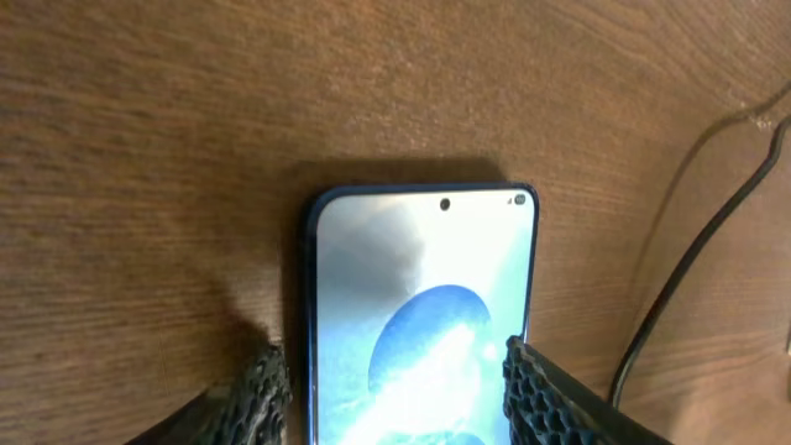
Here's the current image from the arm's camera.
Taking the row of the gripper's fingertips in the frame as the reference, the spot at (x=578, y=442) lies below it.
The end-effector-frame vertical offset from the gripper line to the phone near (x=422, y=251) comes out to 0.019 metres up.
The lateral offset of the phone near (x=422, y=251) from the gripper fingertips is 0.008 metres right.
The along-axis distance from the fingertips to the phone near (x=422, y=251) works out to 0.021 metres.
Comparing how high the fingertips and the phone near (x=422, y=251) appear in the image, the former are lower.
